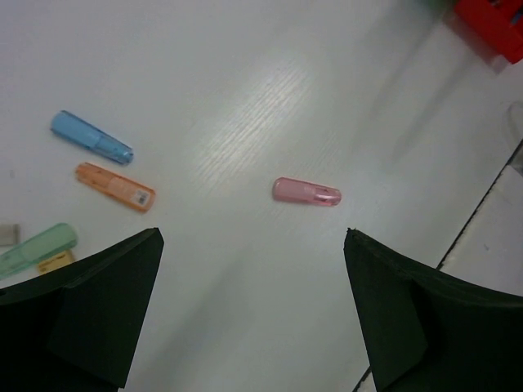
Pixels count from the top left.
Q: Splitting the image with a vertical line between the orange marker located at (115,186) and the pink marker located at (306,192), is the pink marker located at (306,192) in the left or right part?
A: right
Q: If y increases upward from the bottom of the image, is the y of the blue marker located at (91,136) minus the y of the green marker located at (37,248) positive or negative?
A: positive
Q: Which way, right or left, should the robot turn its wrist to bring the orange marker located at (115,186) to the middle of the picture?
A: left
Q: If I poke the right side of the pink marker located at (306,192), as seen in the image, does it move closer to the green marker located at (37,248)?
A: yes
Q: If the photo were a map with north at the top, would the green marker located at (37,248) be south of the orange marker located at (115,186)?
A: yes
